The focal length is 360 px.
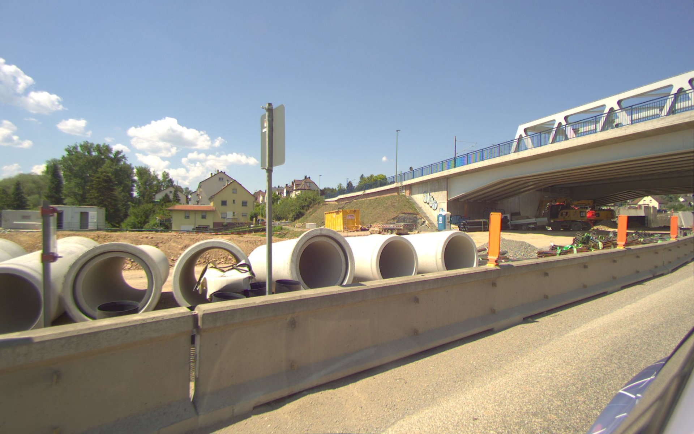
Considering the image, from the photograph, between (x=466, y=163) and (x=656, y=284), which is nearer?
(x=656, y=284)

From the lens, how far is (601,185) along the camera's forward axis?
58.5 meters

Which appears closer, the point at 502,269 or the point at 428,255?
the point at 428,255

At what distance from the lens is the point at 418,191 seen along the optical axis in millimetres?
52238

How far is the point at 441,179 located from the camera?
46768 millimetres

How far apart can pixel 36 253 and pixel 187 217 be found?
255 ft

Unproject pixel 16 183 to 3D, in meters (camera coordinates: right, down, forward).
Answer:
(-61.80, -5.38, 68.01)

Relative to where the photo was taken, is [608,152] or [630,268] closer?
[630,268]

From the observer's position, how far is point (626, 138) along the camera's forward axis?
83.9 feet

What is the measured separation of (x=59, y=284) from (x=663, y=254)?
513 inches

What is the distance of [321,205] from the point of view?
78.7m

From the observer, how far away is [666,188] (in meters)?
54.4

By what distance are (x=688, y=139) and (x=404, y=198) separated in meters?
30.5

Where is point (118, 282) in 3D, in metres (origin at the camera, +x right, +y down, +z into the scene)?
(-4.75, 1.41, 7.60)

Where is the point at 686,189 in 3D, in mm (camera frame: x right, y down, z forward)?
(52645, -3402, 54823)

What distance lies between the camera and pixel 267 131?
3247mm

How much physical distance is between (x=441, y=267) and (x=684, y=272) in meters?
7.16

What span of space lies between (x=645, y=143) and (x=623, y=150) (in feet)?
4.73

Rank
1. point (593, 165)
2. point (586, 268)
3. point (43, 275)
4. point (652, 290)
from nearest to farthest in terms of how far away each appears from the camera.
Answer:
1. point (43, 275)
2. point (586, 268)
3. point (652, 290)
4. point (593, 165)

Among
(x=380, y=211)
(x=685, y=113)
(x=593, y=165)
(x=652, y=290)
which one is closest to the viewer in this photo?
(x=652, y=290)

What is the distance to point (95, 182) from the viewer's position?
73.7 m

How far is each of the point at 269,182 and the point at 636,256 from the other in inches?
348

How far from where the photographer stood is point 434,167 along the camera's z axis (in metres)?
47.0
